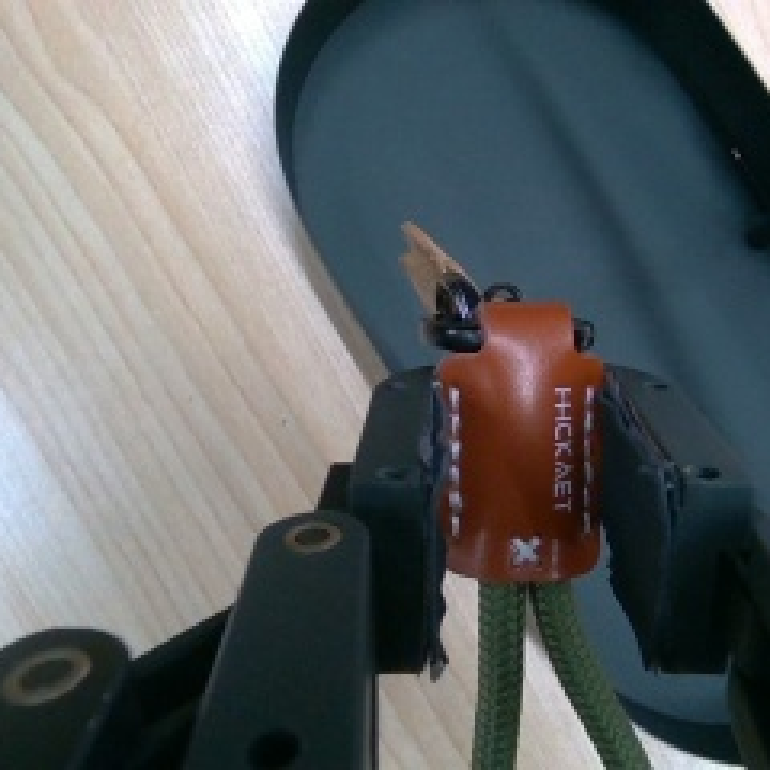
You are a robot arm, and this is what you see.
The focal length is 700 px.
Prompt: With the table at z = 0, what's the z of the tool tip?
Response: 5.0 in

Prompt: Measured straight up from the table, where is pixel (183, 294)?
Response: 0.0 in

